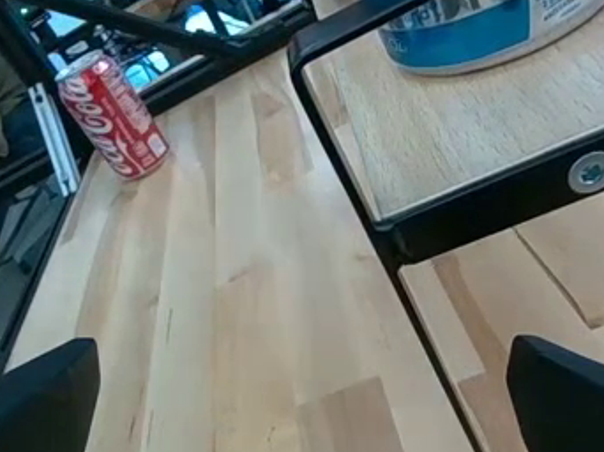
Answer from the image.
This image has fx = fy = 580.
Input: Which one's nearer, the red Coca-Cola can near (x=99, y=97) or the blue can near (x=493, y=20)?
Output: The blue can is nearer the lens.
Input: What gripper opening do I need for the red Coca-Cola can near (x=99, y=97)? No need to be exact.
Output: About 6 cm, judging by the image.
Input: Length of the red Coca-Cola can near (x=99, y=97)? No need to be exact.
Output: 13 cm.
